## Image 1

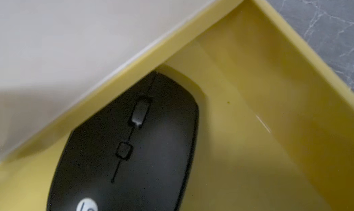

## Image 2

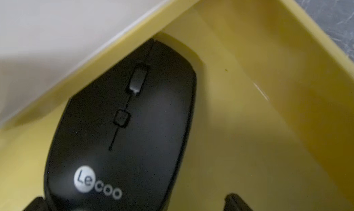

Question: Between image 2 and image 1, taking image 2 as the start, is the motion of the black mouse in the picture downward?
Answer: Yes

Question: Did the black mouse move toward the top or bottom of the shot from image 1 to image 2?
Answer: Top

